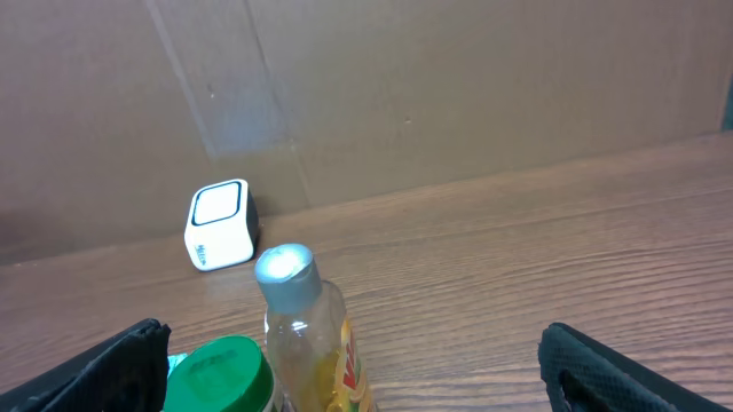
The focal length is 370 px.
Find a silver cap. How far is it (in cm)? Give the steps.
Location: (286, 270)
Endpoints: (277, 246), (298, 311)
Apparent size = √((298 - 277)² + (311 - 246)²) = 68 px
Real size ≈ 3.5 cm
Depth = focal length · real size / apparent size = 370 · 3.5 / 68 = 19.0 cm
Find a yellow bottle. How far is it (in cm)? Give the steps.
Location: (312, 342)
Endpoints: (267, 347), (349, 321)
Apparent size = √((349 - 267)² + (347 - 321)²) = 86 px
Real size ≈ 4.6 cm
Depth = focal length · real size / apparent size = 370 · 4.6 / 86 = 19.8 cm
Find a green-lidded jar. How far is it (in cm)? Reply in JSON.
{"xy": [222, 381], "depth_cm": 23.2}
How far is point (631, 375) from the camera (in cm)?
6.6
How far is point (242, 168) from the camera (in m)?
0.641
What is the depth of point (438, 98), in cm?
56.7
